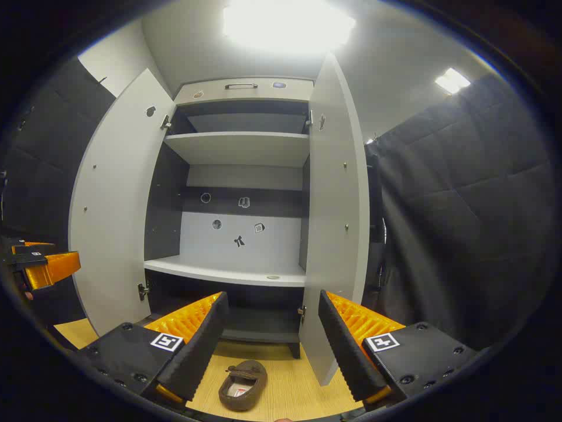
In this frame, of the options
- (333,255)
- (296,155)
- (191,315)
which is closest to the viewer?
(191,315)

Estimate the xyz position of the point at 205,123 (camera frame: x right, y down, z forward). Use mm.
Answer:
(-303, -404, 639)

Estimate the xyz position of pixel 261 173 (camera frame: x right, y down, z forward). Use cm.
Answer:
(-7.9, -17.4, 74.3)

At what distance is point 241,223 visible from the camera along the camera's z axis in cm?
70.9

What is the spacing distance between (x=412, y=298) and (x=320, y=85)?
1144mm

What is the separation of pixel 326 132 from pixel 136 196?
486 millimetres

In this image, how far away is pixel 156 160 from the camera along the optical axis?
461 mm

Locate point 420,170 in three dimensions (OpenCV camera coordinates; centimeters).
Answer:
(79.4, -26.3, 82.1)

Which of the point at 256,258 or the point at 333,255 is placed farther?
the point at 256,258

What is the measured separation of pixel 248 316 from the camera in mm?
503

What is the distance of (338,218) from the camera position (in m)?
0.258

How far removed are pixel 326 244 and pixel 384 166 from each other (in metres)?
1.149

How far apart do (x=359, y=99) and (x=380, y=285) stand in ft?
6.618

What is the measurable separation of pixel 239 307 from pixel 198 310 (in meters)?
0.565

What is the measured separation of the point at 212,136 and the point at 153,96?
257mm

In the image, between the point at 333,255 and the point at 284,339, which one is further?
the point at 284,339

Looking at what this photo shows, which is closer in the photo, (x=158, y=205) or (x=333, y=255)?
(x=333, y=255)

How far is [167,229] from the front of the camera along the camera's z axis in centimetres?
57.4

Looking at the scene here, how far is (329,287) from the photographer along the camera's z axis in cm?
25.7

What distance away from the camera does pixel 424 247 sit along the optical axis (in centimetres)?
75.8

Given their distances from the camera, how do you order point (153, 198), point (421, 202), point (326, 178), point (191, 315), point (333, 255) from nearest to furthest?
point (191, 315) < point (333, 255) < point (326, 178) < point (153, 198) < point (421, 202)

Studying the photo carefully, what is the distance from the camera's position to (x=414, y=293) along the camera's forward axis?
73.0 centimetres

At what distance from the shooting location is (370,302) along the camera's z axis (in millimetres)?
1004
